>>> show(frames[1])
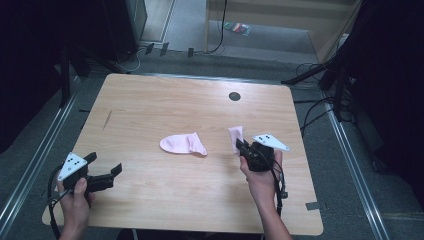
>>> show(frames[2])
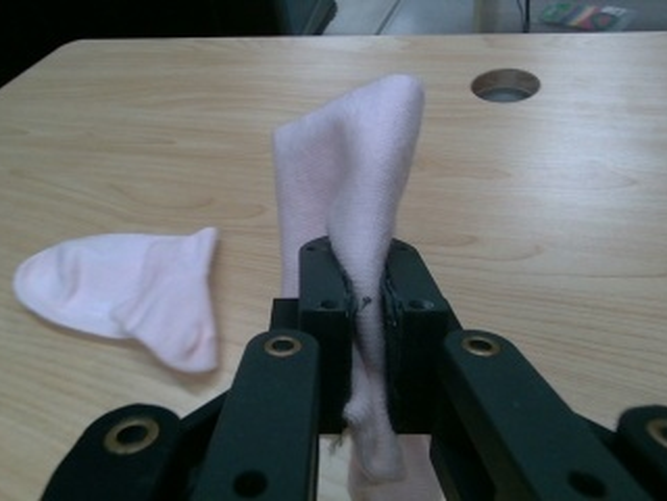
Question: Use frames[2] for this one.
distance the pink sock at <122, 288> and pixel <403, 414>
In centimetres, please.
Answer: 23.5cm.

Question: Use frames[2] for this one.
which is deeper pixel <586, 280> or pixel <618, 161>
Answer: Pixel <618, 161>.

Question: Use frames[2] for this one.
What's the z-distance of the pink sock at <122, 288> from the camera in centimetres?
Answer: 26.8cm.

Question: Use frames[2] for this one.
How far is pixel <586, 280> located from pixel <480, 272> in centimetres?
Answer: 5.0cm.

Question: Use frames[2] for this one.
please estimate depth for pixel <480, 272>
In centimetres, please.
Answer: 24.0cm.

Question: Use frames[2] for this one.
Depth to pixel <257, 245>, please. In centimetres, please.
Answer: 27.9cm.

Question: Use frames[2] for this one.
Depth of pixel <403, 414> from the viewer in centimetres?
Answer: 7.9cm.

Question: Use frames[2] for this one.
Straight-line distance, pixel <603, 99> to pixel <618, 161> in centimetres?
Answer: 7.0cm.

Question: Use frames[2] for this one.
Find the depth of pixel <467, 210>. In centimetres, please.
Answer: 27.1cm.

